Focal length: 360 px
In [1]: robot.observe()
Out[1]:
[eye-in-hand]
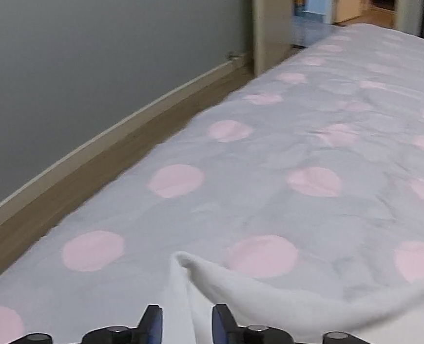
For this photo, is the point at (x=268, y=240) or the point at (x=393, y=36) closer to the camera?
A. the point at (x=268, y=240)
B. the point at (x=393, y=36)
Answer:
A
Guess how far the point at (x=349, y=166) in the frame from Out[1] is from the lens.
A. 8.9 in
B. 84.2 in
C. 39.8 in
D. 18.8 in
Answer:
D
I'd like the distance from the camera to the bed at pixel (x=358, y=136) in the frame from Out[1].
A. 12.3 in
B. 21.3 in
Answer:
B
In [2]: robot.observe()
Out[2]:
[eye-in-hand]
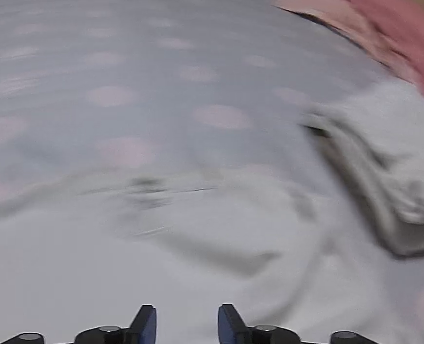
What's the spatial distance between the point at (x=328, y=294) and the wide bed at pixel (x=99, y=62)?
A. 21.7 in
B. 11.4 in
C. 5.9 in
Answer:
A
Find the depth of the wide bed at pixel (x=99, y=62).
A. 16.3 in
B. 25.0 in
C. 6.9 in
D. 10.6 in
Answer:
B
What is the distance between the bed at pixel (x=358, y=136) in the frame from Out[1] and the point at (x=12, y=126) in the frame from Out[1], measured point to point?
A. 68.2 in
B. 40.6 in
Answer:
B
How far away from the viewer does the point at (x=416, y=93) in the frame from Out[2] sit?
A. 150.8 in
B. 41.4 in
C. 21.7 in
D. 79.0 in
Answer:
C
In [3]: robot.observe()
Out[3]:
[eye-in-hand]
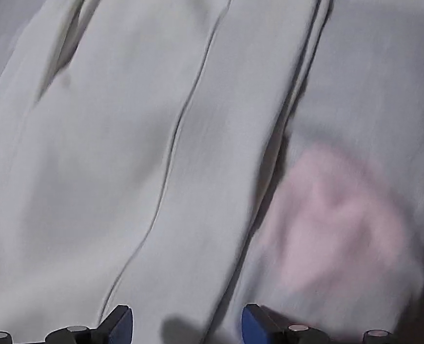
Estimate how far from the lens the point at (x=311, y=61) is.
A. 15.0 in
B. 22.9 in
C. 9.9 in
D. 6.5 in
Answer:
D
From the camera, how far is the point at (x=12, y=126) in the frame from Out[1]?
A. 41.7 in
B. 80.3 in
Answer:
A
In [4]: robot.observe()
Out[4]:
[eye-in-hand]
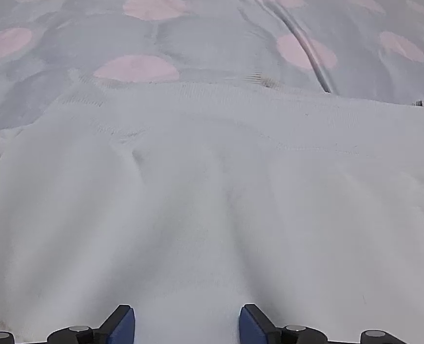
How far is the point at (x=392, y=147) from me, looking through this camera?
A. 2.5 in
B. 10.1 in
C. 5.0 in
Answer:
B
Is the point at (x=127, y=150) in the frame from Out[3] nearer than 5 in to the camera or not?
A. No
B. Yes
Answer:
A
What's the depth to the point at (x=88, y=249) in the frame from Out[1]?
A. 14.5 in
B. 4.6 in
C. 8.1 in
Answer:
A
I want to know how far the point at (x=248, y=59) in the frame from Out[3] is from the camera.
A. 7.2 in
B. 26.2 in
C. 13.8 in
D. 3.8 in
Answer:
A
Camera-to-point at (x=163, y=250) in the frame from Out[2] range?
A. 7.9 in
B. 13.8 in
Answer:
B
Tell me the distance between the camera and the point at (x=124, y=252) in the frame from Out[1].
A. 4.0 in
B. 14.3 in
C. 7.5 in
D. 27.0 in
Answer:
B
